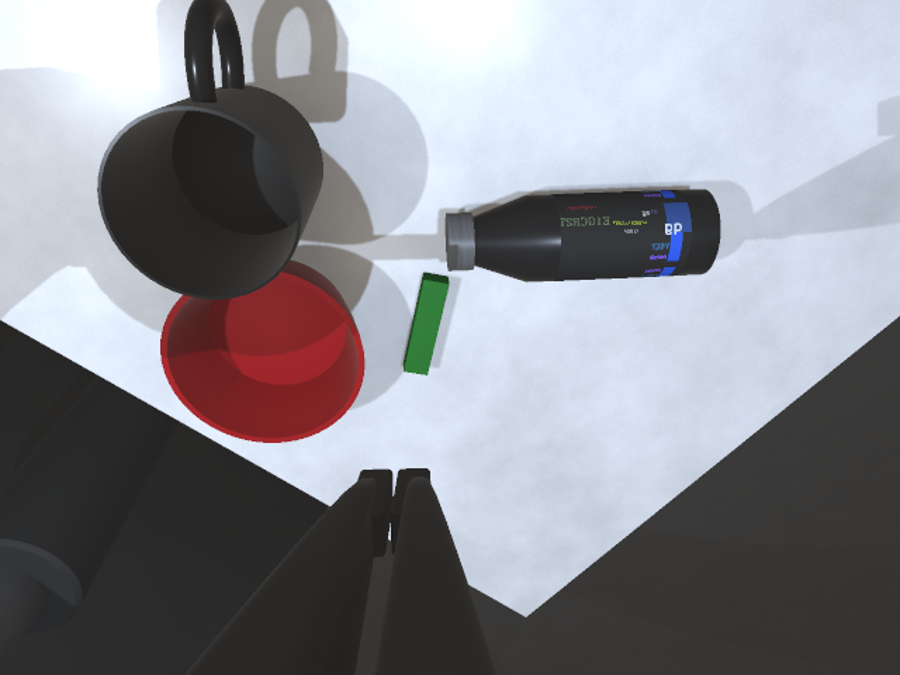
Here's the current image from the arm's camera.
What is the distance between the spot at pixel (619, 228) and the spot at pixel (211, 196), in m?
0.209

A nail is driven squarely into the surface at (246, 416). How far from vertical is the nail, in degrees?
77

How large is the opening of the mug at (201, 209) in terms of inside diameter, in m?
0.074

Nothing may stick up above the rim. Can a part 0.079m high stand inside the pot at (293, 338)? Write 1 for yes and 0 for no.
0

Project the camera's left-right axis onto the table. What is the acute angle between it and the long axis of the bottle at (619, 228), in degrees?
1

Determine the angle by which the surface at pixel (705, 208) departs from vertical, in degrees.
40

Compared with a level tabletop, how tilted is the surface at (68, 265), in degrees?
0

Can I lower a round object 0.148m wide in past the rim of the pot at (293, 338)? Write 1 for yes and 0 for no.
0

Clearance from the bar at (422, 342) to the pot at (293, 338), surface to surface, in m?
0.030

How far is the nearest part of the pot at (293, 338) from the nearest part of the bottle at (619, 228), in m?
0.056

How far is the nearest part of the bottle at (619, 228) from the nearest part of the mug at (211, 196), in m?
0.065

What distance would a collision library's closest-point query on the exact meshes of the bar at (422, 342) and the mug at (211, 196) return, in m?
0.070

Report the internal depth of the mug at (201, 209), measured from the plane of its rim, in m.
0.083

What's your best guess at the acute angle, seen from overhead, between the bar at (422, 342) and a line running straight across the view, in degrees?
77

